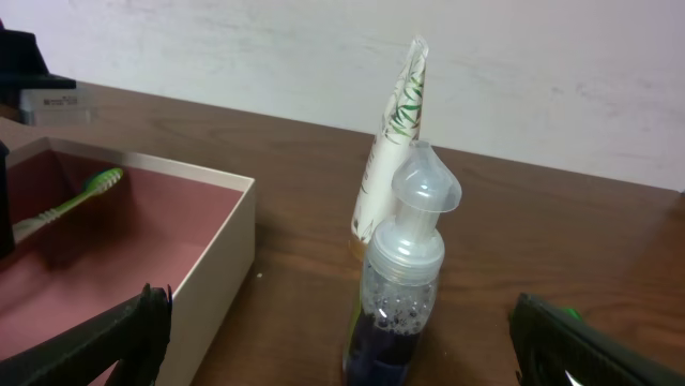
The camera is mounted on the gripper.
Please report how much more distance separates the camera from the spot at (565, 284) than from the spot at (85, 181). I need it in millimeters. Just the number.
56

